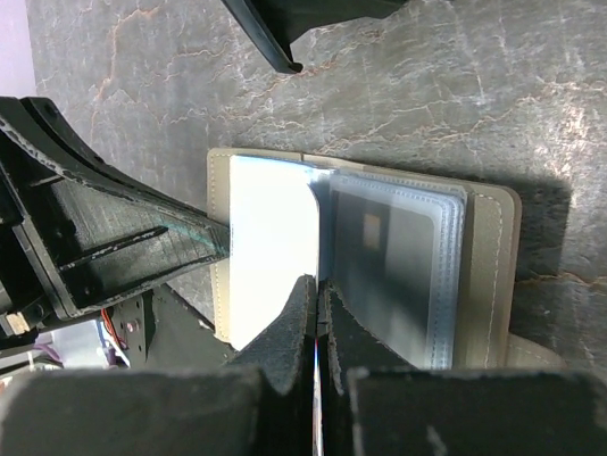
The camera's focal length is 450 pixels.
<question>Please determine whether the surface at 86,13 is closer to the camera than the surface at 412,265.
[A] Yes
[B] No</question>
<answer>[B] No</answer>
<question>Which of the surface at 558,84 and the surface at 8,74 is at the greater distance from the camera?
[A] the surface at 558,84
[B] the surface at 8,74</question>
<answer>[B] the surface at 8,74</answer>
<question>What is the distance between the camera and the surface at 580,106?
[A] 2.7 cm
[B] 21.7 cm
[C] 5.4 cm
[D] 10.8 cm</question>
<answer>[D] 10.8 cm</answer>
<question>Depth to the surface at 498,130, please.
[A] 12.5 cm
[B] 21.3 cm</question>
<answer>[A] 12.5 cm</answer>
<question>Checking: how far is the surface at 406,204 from my camera right now?
[A] 4.8 cm
[B] 2.9 cm
[C] 13.0 cm
[D] 7.9 cm</question>
<answer>[C] 13.0 cm</answer>
<question>If I drew a straight line from the surface at 412,265 to the surface at 8,74, how long would it be?
[A] 41.4 cm
[B] 62.7 cm</question>
<answer>[B] 62.7 cm</answer>
<question>Next, the distance between the surface at 86,13 and the surface at 406,204.
[A] 19.9 cm
[B] 35.6 cm
[C] 6.2 cm
[D] 11.1 cm</question>
<answer>[B] 35.6 cm</answer>
<question>need distance the surface at 558,84 to the surface at 498,130
I need it in centimeters.</question>
<answer>1.9 cm</answer>
